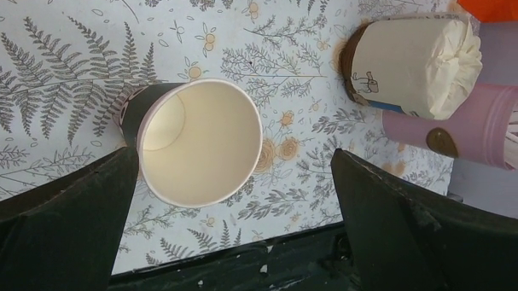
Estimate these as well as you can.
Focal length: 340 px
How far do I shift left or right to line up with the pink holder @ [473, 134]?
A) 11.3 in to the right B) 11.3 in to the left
A
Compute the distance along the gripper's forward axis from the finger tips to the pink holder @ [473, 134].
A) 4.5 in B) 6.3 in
B
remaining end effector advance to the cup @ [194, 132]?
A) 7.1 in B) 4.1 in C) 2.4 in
B
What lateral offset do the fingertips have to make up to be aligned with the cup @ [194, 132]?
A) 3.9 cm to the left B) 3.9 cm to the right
A
